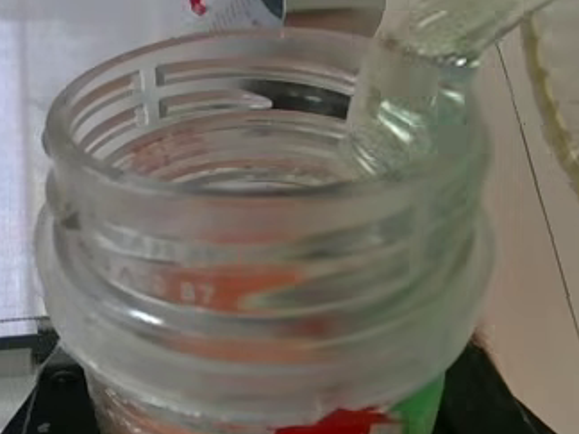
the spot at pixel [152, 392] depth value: 2.3 inches
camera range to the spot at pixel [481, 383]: 2.8 inches
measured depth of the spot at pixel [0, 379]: 26.8 inches
